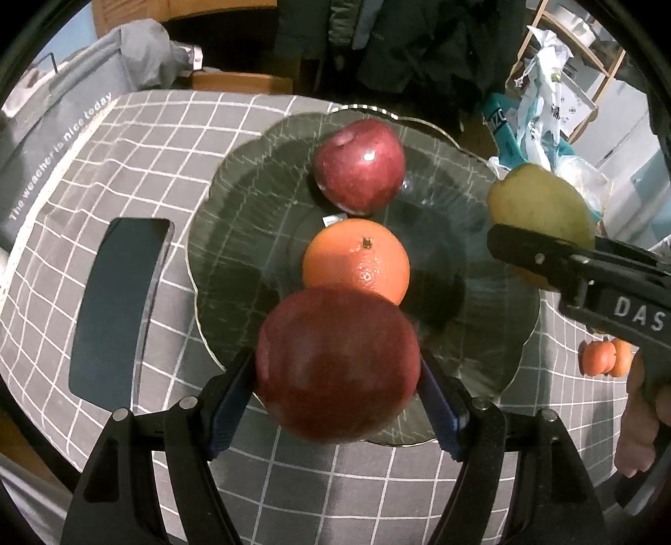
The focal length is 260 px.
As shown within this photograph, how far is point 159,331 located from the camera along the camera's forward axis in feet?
0.508

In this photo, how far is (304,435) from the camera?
0.085m

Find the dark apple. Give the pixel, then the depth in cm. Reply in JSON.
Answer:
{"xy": [338, 363], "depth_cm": 8.0}

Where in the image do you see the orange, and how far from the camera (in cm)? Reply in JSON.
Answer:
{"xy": [357, 262], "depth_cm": 13.4}

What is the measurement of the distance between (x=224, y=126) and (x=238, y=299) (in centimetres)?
18.5

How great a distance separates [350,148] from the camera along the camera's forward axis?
15.1 cm

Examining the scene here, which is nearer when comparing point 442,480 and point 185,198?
point 442,480

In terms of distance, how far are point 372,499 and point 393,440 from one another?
75 mm

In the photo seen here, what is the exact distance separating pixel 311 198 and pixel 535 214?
0.165 m

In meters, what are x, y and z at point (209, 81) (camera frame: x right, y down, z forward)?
(-0.355, -0.574, 0.500)

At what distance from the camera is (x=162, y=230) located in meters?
0.173

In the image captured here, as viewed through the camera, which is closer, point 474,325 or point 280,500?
point 280,500

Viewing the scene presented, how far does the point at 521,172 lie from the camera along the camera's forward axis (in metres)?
0.103

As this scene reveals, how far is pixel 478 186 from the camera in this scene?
8.49 inches

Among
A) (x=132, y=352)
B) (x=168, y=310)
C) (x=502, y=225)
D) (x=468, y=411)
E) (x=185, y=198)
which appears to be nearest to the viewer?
(x=468, y=411)

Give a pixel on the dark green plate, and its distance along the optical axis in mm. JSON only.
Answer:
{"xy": [235, 235], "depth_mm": 169}

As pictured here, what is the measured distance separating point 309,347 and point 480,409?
0.061 metres

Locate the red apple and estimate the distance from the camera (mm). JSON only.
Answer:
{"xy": [360, 166], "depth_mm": 152}

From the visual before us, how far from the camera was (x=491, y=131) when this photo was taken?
38.6 cm

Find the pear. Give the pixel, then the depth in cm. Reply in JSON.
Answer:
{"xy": [541, 210], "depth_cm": 9.2}

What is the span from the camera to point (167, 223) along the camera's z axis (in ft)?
0.580

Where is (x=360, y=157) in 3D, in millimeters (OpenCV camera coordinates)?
(17, -81, 151)

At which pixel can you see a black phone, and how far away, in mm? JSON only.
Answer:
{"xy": [118, 302], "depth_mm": 144}
